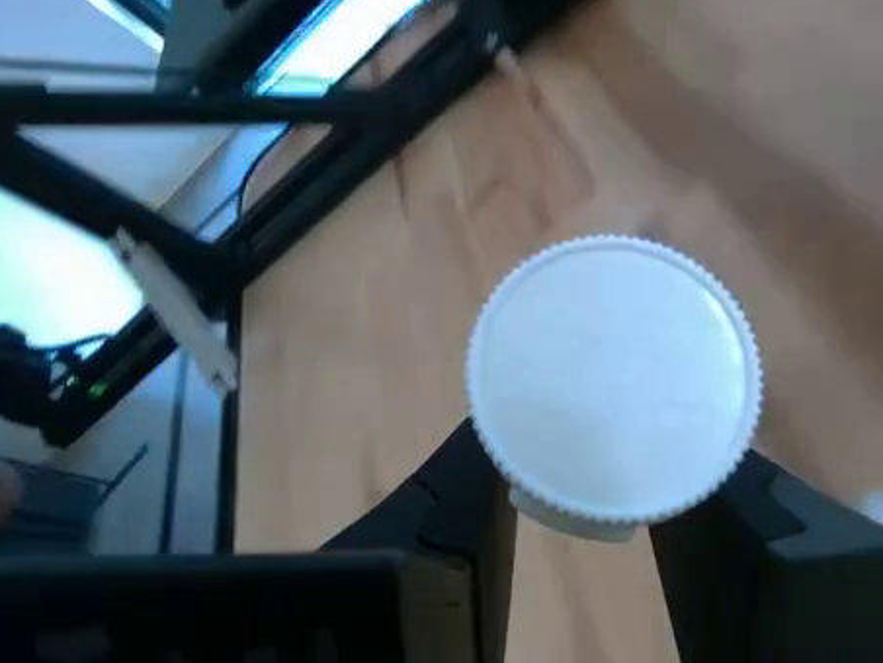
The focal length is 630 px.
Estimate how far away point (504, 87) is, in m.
0.46
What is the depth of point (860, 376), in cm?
23.1
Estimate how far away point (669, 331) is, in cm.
6.2
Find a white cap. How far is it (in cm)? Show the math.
Position in the image: (614, 358)
Edge pixels: (483, 445), (744, 315)
Size in pixels = sqrt((744 - 483)^2 + (445 - 315)^2) = 292 px
Actual size ≈ 2.9 cm
Depth = focal length * actual size / size in pixels = 630 * 2.9 / 292 = 6.3 cm
